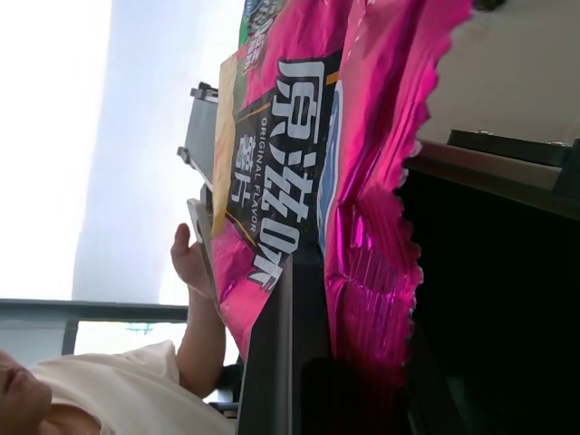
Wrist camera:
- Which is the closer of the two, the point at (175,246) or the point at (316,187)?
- the point at (316,187)
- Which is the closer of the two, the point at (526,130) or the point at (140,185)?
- the point at (526,130)
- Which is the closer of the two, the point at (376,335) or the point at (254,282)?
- the point at (376,335)
